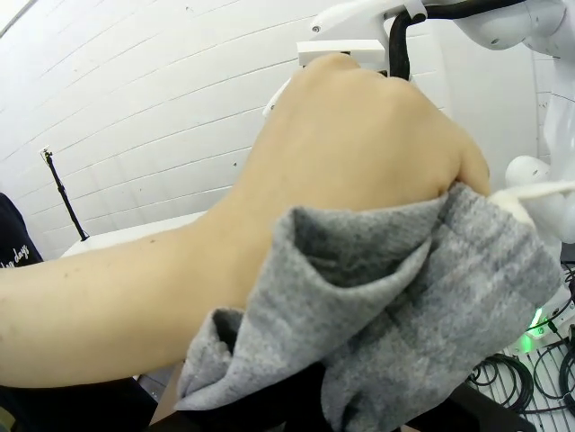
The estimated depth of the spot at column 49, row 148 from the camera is 1.95 m.
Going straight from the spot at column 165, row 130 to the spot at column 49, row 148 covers 1.08 m.
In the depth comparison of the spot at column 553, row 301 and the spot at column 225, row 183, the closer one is the spot at column 553, row 301.
